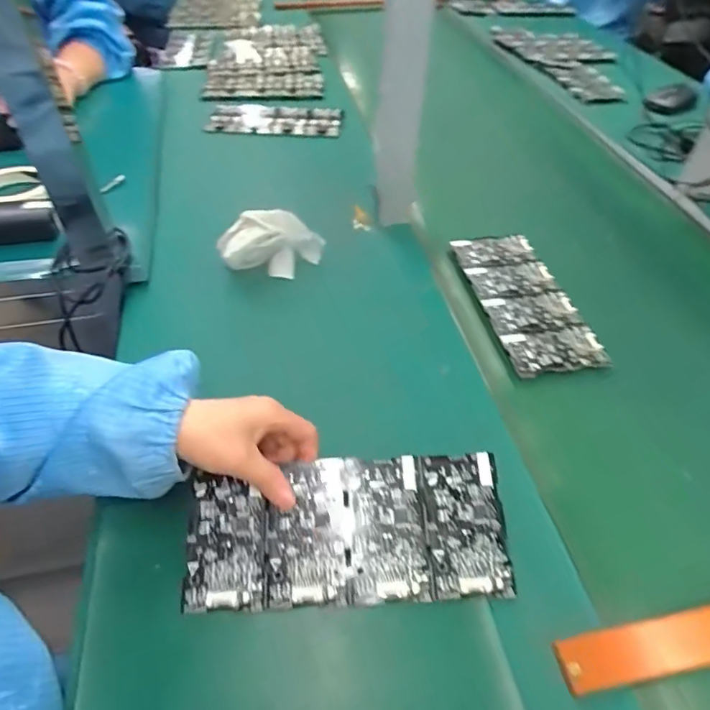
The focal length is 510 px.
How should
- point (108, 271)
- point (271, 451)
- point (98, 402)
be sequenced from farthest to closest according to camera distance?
1. point (108, 271)
2. point (271, 451)
3. point (98, 402)

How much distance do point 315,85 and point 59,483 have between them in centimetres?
88.1

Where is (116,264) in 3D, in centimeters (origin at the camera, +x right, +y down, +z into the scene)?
(-25.2, -9.5, 54.4)

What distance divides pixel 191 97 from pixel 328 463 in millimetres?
868

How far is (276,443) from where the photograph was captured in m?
0.409

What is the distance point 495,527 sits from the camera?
1.216ft

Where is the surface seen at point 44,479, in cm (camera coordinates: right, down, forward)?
(-20.8, 8.4, 34.5)

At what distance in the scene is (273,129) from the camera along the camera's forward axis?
0.871m

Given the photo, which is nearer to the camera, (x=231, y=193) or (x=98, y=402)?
(x=98, y=402)

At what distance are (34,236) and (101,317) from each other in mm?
117

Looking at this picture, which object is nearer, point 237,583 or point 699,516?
point 237,583

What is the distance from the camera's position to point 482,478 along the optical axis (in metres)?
0.384

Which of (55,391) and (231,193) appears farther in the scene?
(231,193)

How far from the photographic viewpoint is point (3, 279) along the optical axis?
0.542 metres

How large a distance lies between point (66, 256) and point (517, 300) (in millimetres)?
496

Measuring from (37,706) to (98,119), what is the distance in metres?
0.873

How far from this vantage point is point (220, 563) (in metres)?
0.359

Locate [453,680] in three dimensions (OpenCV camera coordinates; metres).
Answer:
(0.060, 0.198, 0.312)

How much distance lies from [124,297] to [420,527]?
40.5 cm

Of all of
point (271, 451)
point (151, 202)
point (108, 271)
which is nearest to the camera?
point (271, 451)

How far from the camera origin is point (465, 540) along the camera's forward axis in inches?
14.43

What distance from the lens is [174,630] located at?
0.340m

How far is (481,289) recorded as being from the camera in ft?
1.932
